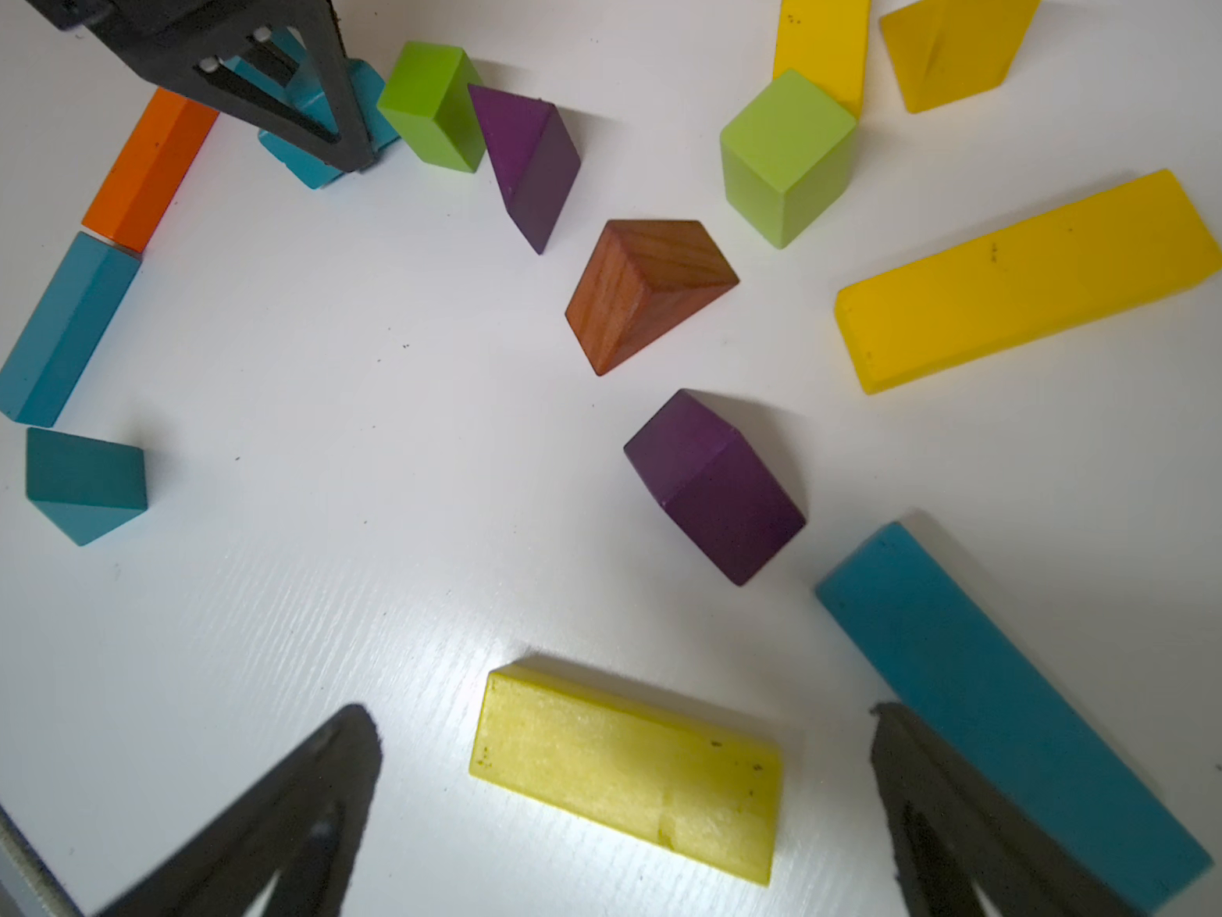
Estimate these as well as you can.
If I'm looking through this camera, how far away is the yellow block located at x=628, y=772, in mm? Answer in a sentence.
Looking through the camera, the yellow block located at x=628, y=772 is about 148 mm away.
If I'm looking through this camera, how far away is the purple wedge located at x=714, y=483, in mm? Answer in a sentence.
Looking through the camera, the purple wedge located at x=714, y=483 is about 148 mm away.
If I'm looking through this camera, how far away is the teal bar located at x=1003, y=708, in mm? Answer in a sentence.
Looking through the camera, the teal bar located at x=1003, y=708 is about 131 mm away.
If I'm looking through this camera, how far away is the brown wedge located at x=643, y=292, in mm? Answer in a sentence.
Looking through the camera, the brown wedge located at x=643, y=292 is about 161 mm away.
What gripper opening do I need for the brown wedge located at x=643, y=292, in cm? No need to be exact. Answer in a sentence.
Width-wise, the brown wedge located at x=643, y=292 comes in at 4 cm.
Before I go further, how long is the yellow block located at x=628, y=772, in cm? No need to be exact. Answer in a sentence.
The estimate for the length of the yellow block located at x=628, y=772 is 9 cm.
